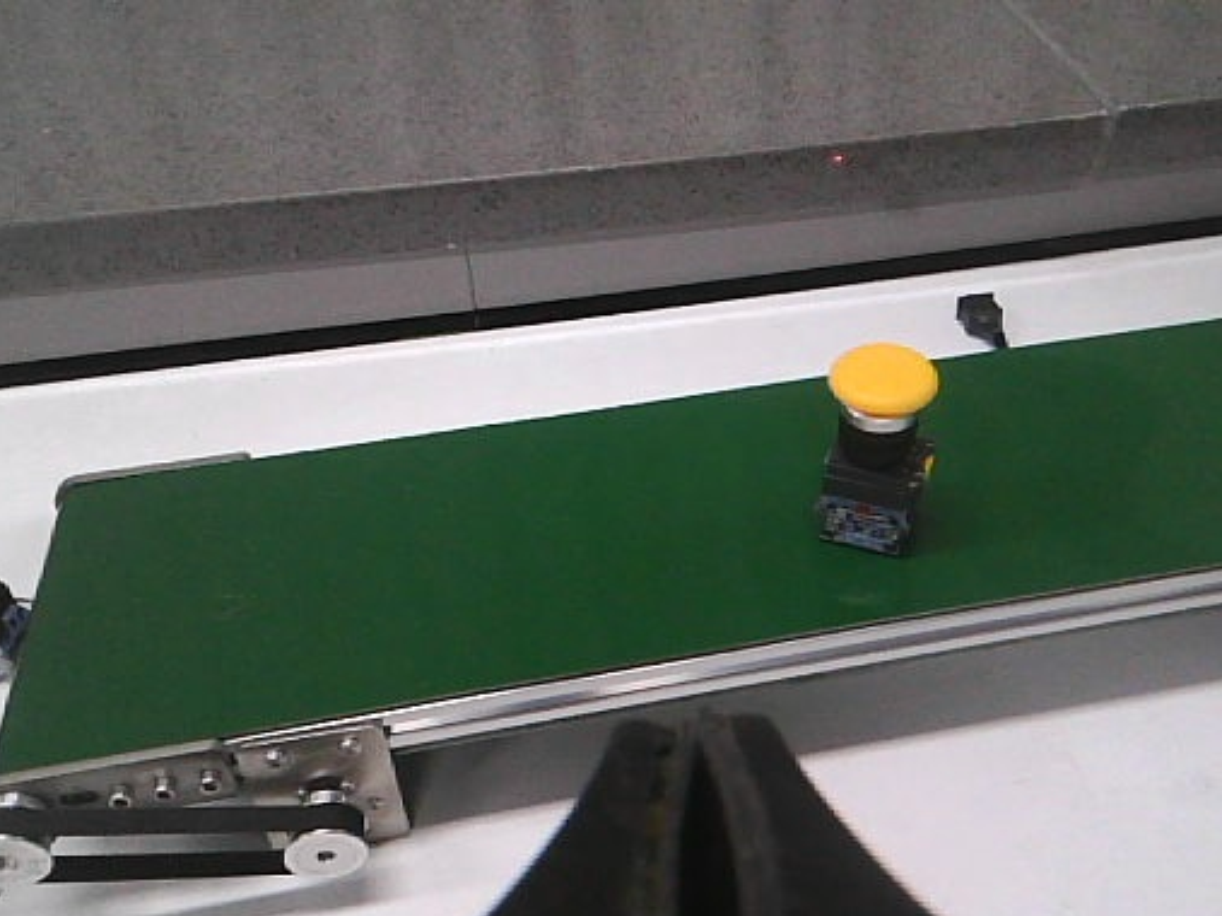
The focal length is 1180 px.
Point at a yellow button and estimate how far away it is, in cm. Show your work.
Location: (885, 379)
Edge pixels: (830, 379), (938, 379)
Size in pixels = 938 - 830 = 108 px
True size: about 3.8 cm
Distance = focal length * true size / size in pixels = 1180 * 3.8 / 108 = 41.5 cm
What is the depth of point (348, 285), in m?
0.66
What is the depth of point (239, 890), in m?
0.43
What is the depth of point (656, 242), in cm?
67.9
